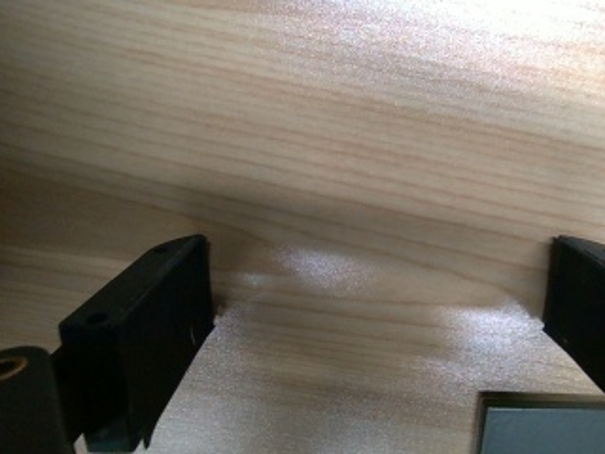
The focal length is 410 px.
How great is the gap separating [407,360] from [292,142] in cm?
6.2

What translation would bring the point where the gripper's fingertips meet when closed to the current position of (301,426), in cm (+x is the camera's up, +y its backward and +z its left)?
(-4.7, 0.0, 2.0)

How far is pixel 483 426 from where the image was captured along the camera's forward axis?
0.105 m

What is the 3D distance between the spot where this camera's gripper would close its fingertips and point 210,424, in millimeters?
65

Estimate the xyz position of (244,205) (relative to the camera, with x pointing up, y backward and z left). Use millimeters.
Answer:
(5, -99, 13)

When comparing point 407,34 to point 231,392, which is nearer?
point 407,34

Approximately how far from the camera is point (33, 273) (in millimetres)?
109

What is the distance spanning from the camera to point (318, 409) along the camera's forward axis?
109mm

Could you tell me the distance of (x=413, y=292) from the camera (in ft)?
0.326

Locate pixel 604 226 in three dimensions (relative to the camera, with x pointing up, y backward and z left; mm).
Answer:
(0, -90, -71)

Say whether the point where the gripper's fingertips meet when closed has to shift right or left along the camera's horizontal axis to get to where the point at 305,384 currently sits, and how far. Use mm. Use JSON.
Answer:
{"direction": "left", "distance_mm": 19}

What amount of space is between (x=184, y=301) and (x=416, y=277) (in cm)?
5.3

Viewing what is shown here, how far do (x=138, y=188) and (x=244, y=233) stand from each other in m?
0.027

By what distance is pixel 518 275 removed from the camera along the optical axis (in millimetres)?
95

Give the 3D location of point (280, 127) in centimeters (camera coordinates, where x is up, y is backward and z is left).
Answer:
(2.2, -9.4, 0.5)

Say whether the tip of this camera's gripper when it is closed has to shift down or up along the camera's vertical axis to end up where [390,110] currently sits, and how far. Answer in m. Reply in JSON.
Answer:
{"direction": "up", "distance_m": 0.032}

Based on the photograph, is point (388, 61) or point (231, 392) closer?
point (388, 61)

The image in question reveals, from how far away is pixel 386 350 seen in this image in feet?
0.340

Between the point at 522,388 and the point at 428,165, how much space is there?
0.211 feet

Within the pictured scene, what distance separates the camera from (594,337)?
0.231 ft

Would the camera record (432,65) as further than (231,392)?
No

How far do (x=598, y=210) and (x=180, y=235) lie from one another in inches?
3.92

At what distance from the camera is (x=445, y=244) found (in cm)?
9.6

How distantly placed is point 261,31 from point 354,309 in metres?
0.067

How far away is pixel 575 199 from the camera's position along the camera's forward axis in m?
0.090
